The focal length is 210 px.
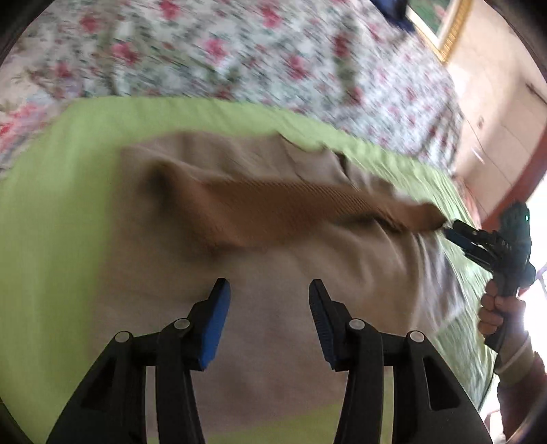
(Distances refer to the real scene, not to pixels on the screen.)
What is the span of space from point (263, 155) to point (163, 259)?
0.164m

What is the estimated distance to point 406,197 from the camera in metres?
0.367

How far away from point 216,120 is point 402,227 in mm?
311

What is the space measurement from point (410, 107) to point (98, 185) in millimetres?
686

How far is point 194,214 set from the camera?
16.4 centimetres

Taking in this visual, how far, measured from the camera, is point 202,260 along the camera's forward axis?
0.536 feet

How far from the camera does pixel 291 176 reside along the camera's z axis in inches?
10.10

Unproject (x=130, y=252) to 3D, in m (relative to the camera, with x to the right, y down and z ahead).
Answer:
(-0.114, 0.019, 0.145)

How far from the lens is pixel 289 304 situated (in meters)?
0.169

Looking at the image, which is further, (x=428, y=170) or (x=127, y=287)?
(x=428, y=170)

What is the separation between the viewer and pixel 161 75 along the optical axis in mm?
237

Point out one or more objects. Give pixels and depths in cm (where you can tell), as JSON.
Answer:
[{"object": "floral bedspread", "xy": [222, 51], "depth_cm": 23.3}, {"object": "lime-green cloth", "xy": [51, 212]}, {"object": "beige garment", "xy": [280, 287], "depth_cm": 17.4}, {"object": "darker tan ribbed band", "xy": [291, 208]}]

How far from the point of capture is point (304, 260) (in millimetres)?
195

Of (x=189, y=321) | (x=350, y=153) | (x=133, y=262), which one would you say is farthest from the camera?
(x=350, y=153)

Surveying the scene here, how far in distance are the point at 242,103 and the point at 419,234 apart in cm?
37.0

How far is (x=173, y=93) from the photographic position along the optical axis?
0.898ft

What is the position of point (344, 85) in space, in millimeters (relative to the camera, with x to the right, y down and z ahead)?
(146, -284, 326)
